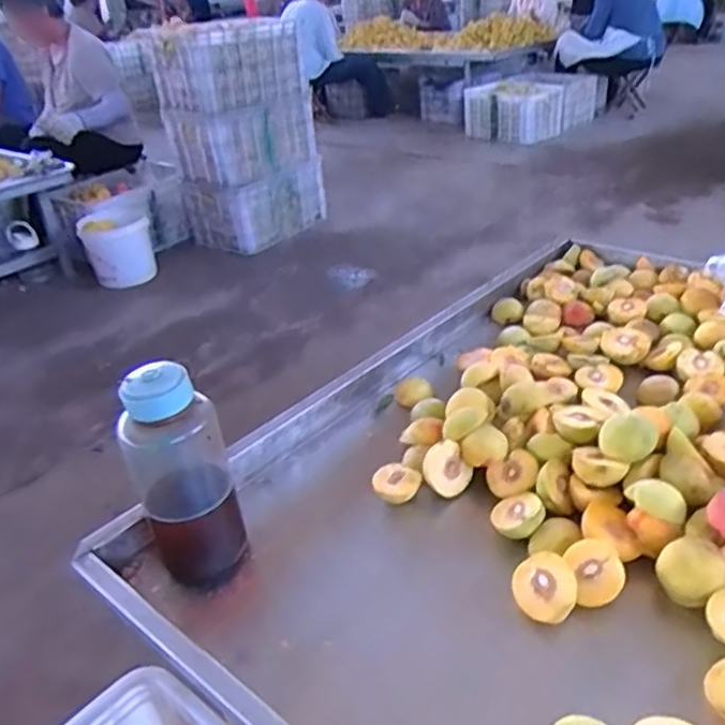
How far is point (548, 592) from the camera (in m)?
0.659
